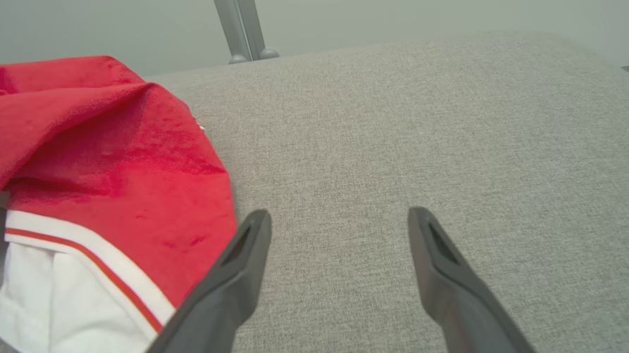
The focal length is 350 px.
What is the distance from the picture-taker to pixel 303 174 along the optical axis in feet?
0.80

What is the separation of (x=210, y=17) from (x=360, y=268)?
575mm

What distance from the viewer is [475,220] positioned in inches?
8.09

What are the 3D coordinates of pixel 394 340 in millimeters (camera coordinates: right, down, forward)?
(39, 80, 163)

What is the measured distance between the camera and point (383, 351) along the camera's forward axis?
160 millimetres

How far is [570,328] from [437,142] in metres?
0.14

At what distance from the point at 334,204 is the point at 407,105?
0.414 ft

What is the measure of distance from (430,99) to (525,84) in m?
0.09

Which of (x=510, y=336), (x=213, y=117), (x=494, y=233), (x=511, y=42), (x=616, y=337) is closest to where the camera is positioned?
(x=510, y=336)

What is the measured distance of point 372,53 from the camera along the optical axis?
383 mm

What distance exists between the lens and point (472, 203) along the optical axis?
0.702 ft

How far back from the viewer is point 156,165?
0.762ft

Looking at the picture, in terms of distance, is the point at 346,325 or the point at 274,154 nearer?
the point at 346,325

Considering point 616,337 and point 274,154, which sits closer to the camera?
point 616,337

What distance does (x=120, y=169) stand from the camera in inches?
8.87

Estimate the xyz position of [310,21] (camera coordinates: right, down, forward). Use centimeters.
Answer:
(-0.5, -27.8, 63.2)

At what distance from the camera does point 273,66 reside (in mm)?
381

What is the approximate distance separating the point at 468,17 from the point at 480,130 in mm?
512

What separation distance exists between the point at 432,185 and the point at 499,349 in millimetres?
172

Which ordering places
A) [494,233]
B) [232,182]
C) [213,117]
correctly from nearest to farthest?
[494,233] < [232,182] < [213,117]

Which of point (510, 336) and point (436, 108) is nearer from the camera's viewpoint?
point (510, 336)

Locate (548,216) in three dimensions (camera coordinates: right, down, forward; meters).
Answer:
(0.143, 0.024, 0.204)

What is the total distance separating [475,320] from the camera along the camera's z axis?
7.0 cm
